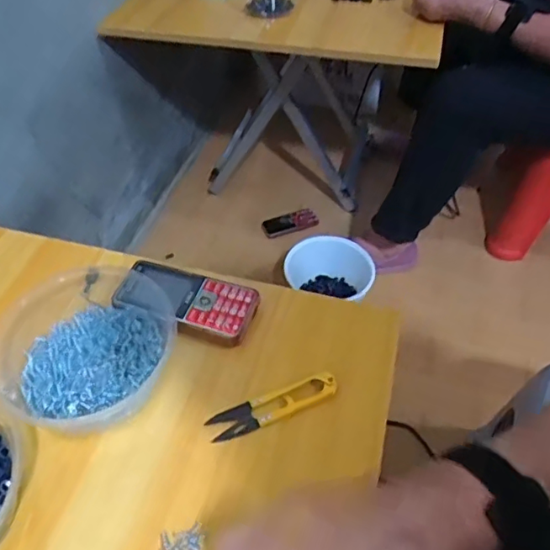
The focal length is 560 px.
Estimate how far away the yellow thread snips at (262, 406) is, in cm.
43.5
